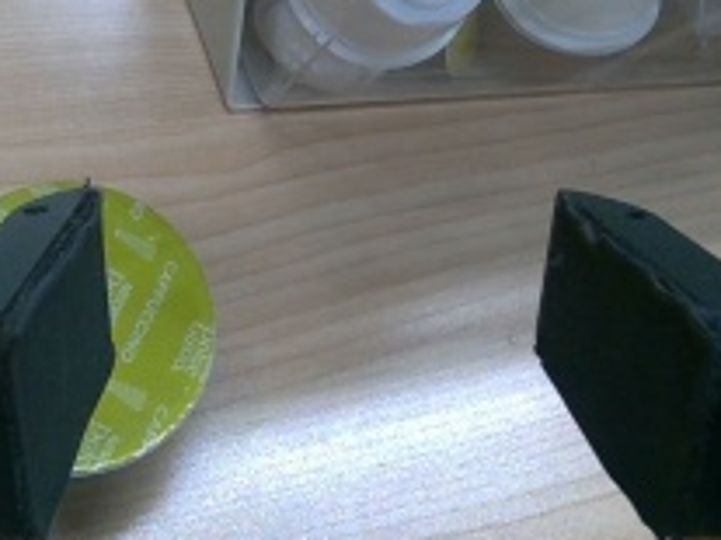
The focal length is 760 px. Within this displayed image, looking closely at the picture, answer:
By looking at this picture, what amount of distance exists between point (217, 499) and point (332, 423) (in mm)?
32

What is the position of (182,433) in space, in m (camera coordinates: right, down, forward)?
(-0.039, 0.036, 0.162)

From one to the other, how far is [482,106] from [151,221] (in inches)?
5.79

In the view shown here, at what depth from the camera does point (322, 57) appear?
0.20 m

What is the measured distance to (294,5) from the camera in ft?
0.62

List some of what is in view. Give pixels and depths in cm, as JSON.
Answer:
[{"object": "green capsule", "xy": [141, 336], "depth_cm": 13.8}]

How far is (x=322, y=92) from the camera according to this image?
221 millimetres

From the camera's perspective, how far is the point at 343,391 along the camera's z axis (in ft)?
0.59

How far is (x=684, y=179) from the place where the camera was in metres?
0.27

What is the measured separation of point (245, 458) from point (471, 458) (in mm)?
53

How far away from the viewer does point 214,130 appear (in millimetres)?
216

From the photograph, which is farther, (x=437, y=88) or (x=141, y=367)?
(x=437, y=88)

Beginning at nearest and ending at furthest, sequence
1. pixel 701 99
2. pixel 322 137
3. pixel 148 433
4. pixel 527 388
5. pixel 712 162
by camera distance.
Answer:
pixel 148 433
pixel 527 388
pixel 322 137
pixel 712 162
pixel 701 99

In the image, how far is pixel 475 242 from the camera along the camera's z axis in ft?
0.72

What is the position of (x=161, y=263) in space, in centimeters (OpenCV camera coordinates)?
(-3.9, -0.1, 14.3)

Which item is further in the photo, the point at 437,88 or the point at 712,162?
the point at 712,162

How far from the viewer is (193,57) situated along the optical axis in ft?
0.76

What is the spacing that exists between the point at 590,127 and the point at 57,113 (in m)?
0.17
